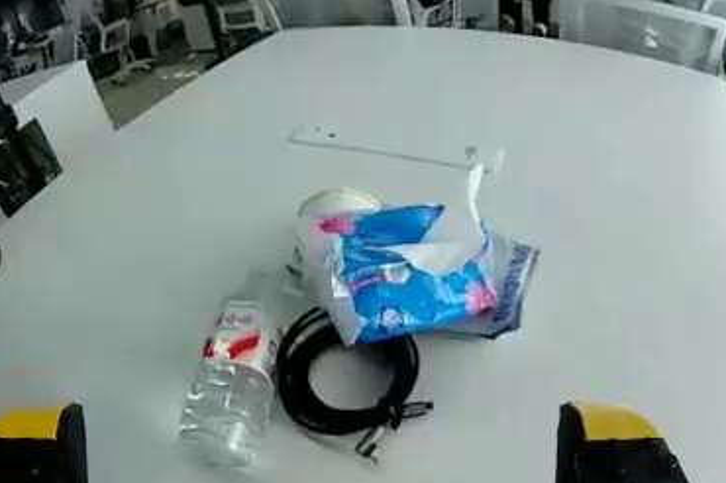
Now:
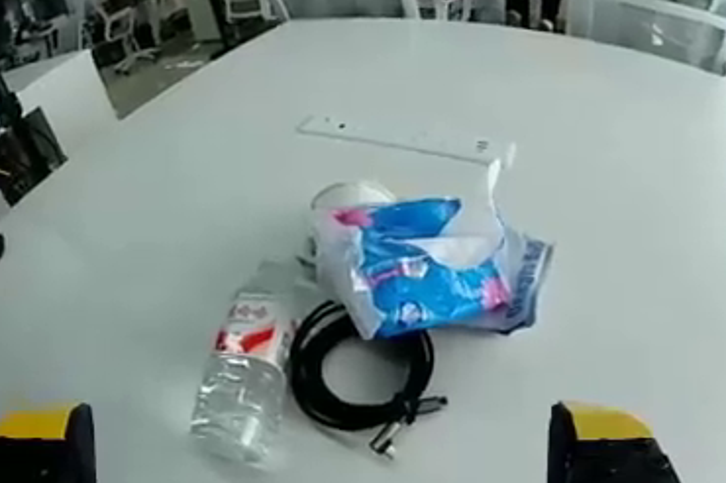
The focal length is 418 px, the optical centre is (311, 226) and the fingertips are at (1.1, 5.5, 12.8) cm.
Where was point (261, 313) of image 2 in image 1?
[247, 321]
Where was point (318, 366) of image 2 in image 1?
[305, 372]
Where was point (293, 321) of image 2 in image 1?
[279, 328]
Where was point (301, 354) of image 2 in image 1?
[287, 361]
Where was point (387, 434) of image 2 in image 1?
[372, 439]
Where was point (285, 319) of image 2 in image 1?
[271, 326]
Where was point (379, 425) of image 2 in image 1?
[364, 429]
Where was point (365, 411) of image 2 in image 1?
[351, 415]
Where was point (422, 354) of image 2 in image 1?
[408, 359]
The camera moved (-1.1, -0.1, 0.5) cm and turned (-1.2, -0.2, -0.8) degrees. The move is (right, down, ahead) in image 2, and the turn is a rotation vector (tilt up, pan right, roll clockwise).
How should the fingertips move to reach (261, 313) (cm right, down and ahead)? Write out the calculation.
In image 1: (247, 321)
Lens distortion: too large to triangulate
Depth by eye ~ 30.0 cm
Right of the camera ~ -3.7 cm
Down from the camera ~ 6.4 cm
Offset = (right, down, depth) - fingertips = (-3.7, 6.4, 30.0) - (1.1, 5.5, 12.8) = (-4.8, 0.9, 17.2) cm
Would closing now pinch that exact spot? no
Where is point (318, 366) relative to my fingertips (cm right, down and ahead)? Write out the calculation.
In image 1: (305, 372)
Lens distortion: too large to triangulate
Depth by eye ~ 30.8 cm
Right of the camera ~ 0.5 cm
Down from the camera ~ 10.8 cm
Offset = (right, down, depth) - fingertips = (0.5, 10.8, 30.8) - (1.1, 5.5, 12.8) = (-0.6, 5.3, 18.0) cm
Would closing now pinch that exact spot? no
